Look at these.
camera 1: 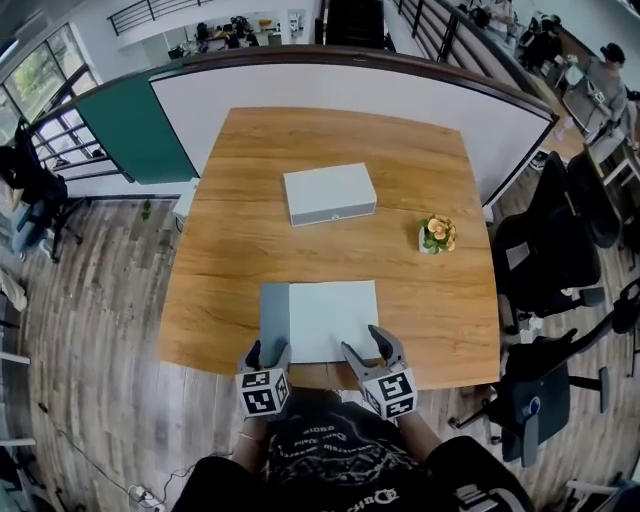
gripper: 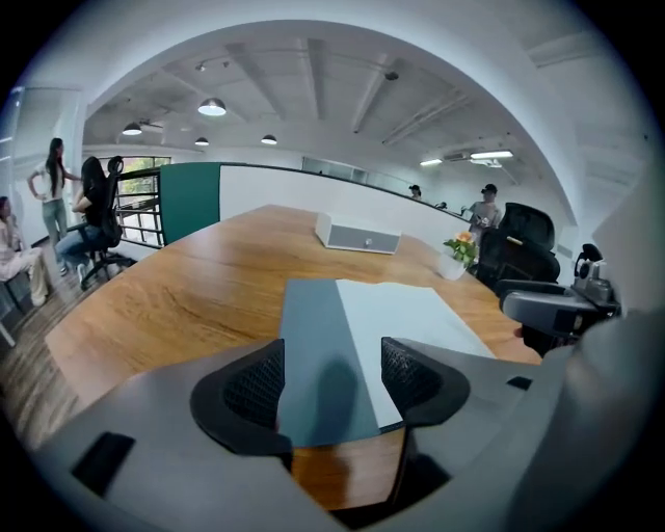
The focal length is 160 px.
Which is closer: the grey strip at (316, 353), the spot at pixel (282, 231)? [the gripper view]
grey strip at (316, 353)
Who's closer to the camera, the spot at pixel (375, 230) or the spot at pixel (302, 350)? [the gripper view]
spot at pixel (302, 350)
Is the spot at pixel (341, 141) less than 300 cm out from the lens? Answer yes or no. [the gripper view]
no
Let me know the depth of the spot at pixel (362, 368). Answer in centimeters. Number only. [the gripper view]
13.5
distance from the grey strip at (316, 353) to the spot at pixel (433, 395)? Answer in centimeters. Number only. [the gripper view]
12.2
